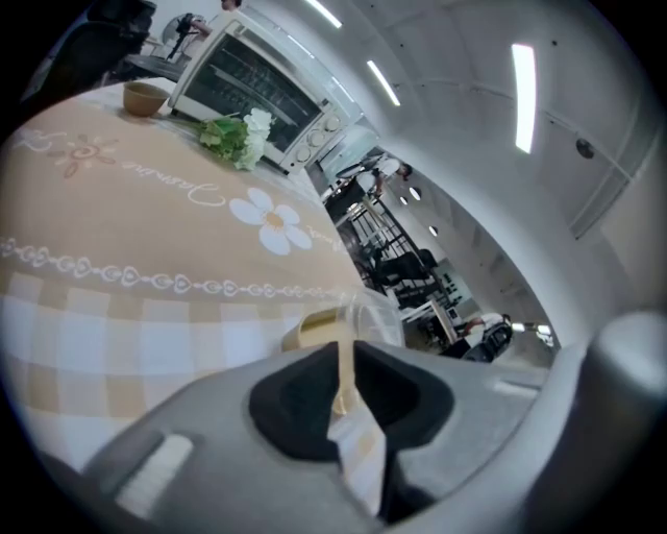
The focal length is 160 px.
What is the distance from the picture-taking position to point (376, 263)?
7.098 feet

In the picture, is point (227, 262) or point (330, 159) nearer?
point (227, 262)

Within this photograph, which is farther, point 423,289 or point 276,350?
point 423,289

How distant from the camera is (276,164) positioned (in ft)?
1.372

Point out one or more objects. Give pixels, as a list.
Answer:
- container (313, 329)

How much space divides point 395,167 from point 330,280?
2.397 meters

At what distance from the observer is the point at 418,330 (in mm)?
3312

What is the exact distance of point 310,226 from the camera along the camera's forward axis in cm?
39.2

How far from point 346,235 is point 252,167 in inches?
110.85

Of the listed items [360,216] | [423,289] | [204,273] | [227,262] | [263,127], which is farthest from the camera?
[360,216]

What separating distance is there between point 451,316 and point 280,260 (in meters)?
4.782

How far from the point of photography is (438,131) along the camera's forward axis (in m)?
2.868

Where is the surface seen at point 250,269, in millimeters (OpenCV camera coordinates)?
(-116, 7, 188)

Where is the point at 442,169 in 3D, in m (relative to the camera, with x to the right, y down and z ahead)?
(2.135, -1.984, 2.667)

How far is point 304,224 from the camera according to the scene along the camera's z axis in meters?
0.376

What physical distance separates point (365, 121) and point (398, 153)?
1.835 m

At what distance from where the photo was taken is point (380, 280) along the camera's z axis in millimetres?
2174

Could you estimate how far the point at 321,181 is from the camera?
421.8 centimetres
